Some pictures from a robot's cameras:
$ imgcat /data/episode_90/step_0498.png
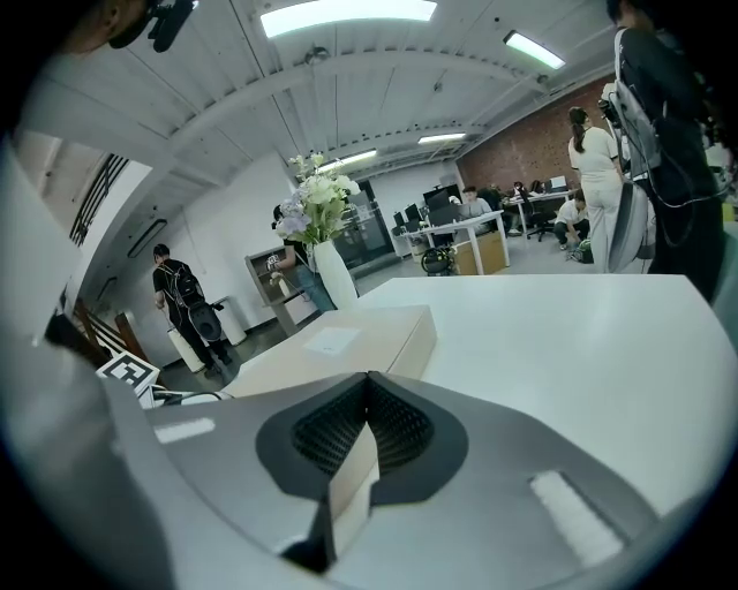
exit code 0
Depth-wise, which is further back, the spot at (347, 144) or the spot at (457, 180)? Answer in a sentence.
As for the spot at (347, 144) and the spot at (457, 180), the farther away is the spot at (457, 180).
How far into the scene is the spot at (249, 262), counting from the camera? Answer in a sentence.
The estimated depth of the spot at (249, 262) from the camera is 1.7 m.
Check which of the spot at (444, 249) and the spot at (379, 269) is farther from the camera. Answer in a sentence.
Of the spot at (444, 249) and the spot at (379, 269), the camera is farther from the spot at (379, 269).
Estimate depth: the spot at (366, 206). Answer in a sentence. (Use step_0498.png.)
The z-distance from the camera to the spot at (366, 206) is 4.5 m.
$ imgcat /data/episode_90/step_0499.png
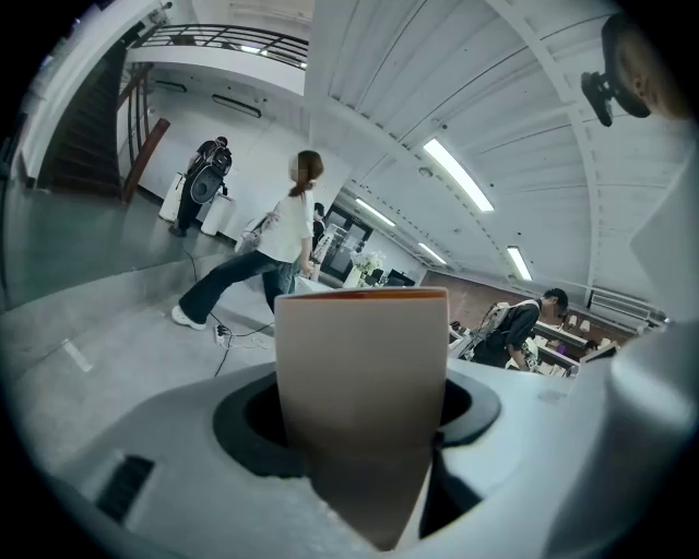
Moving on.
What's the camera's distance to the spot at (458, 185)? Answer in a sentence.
From the viewpoint of this photo, the spot at (458, 185) is 2.1 m away.
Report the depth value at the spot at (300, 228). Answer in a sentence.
The camera's distance to the spot at (300, 228) comes out to 1.1 m.
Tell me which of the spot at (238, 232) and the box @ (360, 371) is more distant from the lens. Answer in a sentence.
From the camera's viewpoint, the farther of the spot at (238, 232) and the box @ (360, 371) is the spot at (238, 232).
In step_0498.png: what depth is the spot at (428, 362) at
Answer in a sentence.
The depth of the spot at (428, 362) is 0.2 m.
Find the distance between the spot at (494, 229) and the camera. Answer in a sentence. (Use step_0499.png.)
In camera coordinates, the spot at (494, 229) has a depth of 2.5 m.
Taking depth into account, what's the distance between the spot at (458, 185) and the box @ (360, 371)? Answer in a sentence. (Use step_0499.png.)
The distance from the spot at (458, 185) to the box @ (360, 371) is 3.0 m.
